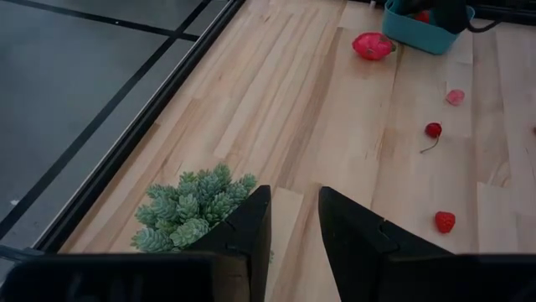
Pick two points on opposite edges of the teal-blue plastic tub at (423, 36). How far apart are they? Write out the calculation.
Actual size ≈ 13.9 cm
Opposite edges: (383, 14), (454, 39)
Apparent size = sqrt((454 - 383)^2 + (39 - 14)^2) = 75 px
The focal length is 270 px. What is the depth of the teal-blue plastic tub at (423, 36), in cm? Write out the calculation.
Distance = focal length * actual size / apparent size = 270 * 13.9 / 75 = 50.0 cm
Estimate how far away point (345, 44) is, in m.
0.581
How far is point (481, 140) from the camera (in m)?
0.433
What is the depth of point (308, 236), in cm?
36.3
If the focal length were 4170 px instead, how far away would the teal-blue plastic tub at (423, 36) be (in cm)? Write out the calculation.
Distance = focal length * actual size / apparent size = 4170 * 13.9 / 75 = 772.8 cm
